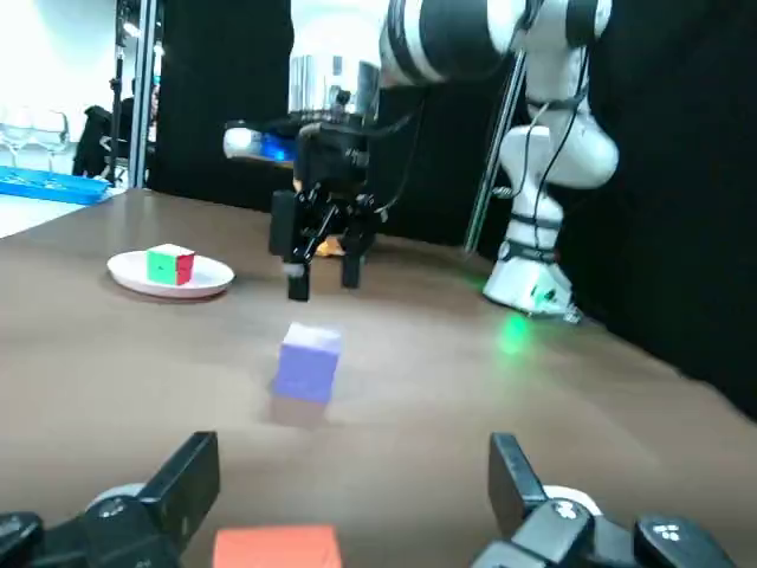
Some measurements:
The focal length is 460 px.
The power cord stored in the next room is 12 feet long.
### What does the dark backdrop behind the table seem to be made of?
It seems to be made of black fabric.

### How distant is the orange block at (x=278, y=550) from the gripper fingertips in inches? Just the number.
4.7

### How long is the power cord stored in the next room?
12 feet

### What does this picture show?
A white robot arm with a black gripper stands over a brown table holding a few coloured blocks and a plate, with another gripper's jaws in the foreground.

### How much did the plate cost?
Can't tell from the photo.

